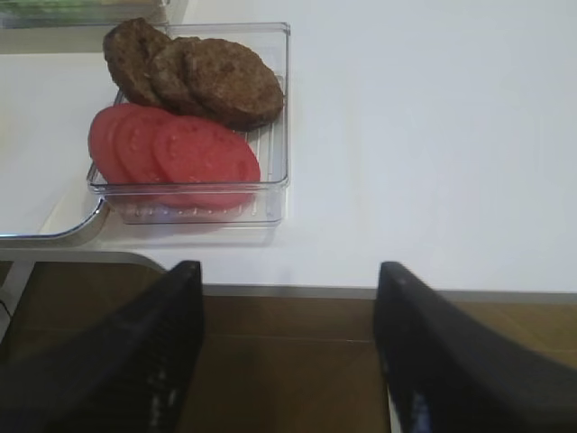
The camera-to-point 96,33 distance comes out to 449 mm.
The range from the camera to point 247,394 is 1133 mm.
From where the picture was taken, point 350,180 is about 351 mm away.
